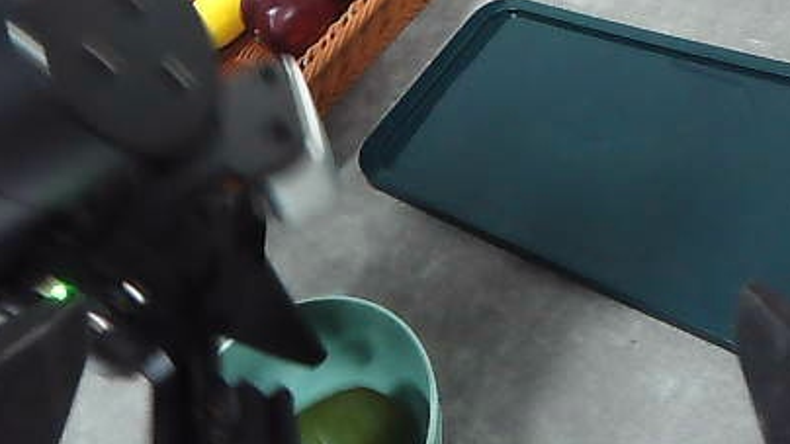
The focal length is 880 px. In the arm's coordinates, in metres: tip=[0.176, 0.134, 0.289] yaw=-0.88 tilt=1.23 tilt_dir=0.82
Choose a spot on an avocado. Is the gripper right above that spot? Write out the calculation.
Avocado: at (358, 441)
Spot straight below the gripper: below the image
Offset right in the image ≈ -0.102 m
Offset up in the image ≈ 0.105 m
Image right, in the arm's axes = (cos(yaw), sin(yaw)) = (cos(-0.88), sin(-0.88)) = (0.637, -0.771)
Image up, in the arm's axes = (-sin(yaw), cos(yaw)) = (0.771, 0.637)
Move = offset right * image right + offset up * image up = -0.102 * (0.637, -0.771) + 0.105 * (0.771, 0.637) = (0.016, 0.146) m
New position = tip + move = (0.176, 0.134) + (0.016, 0.146) = (0.192, 0.280) m
Distance to move = sqrt(0.016^2 + 0.146^2) = 0.147 m
Lined up (within 0.02 m)? 0.147 >= 0.02, so no
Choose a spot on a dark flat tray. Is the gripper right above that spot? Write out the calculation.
Dark flat tray: at (648, 153)
Spot straight below the gripper: below the image
Offset right in the image ≈ 0.040 m
Offset up in the image ≈ 0.257 m
Image right, in the arm's axes = (cos(yaw), sin(yaw)) = (cos(-0.88), sin(-0.88)) = (0.637, -0.771)
Image up, in the arm's axes = (-sin(yaw), cos(yaw)) = (0.771, 0.637)
Move = offset right * image right + offset up * image up = 0.040 * (0.637, -0.771) + 0.257 * (0.771, 0.637) = (0.224, 0.133) m
New position = tip + move = (0.176, 0.134) + (0.224, 0.133) = (0.400, 0.267) m
Distance to move = sqrt(0.224^2 + 0.133^2) = 0.261 m
Lined up (within 0.02 m)? 0.261 >= 0.02, so no
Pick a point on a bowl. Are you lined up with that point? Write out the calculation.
Bowl: at (407, 372)
Spot straight below the gripper: below the image
Offset right in the image ≈ -0.086 m
Offset up in the image ≈ 0.140 m
Image right, in the arm's axes = (cos(yaw), sin(yaw)) = (cos(-0.88), sin(-0.88)) = (0.637, -0.771)
Image up, in the arm's axes = (-sin(yaw), cos(yaw)) = (0.771, 0.637)
Move = offset right * image right + offset up * image up = -0.086 * (0.637, -0.771) + 0.140 * (0.771, 0.637) = (0.053, 0.155) m
New position = tip + move = (0.176, 0.134) + (0.053, 0.155) = (0.229, 0.289) m
Distance to move = sqrt(0.053^2 + 0.155^2) = 0.164 m
Lined up (within 0.02 m)? 0.164 >= 0.02, so no
